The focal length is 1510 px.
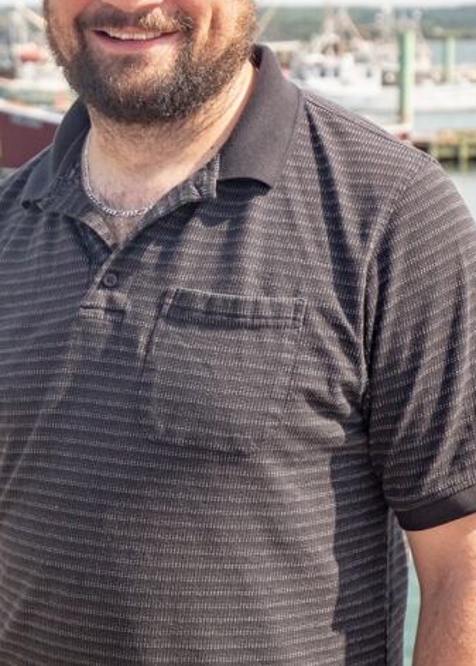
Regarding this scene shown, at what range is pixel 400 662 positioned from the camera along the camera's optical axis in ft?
7.30

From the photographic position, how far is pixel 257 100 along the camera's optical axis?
229 centimetres

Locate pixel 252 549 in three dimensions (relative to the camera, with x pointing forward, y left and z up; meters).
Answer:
(2.08, -0.02, -0.30)

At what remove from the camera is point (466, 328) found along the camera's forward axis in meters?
2.04

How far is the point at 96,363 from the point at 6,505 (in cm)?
31

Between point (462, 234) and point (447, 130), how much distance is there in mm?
55928

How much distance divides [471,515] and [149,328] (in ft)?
1.70

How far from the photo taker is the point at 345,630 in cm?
213

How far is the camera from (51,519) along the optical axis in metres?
2.22

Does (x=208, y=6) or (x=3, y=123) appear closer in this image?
(x=208, y=6)

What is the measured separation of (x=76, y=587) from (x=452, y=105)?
68594mm

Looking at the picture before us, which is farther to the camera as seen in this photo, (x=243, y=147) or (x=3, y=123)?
(x=3, y=123)

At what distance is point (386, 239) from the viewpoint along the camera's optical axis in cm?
207

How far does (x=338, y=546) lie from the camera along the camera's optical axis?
212cm

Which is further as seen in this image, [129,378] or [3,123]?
[3,123]

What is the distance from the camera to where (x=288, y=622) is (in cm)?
209

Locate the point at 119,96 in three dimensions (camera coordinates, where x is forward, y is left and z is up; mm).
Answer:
(2247, 177, 351)

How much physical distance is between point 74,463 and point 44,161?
0.60 meters

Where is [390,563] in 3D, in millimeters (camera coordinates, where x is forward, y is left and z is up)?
(2222, -223, -339)

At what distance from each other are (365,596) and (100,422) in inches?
17.7

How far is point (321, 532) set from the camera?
210 cm
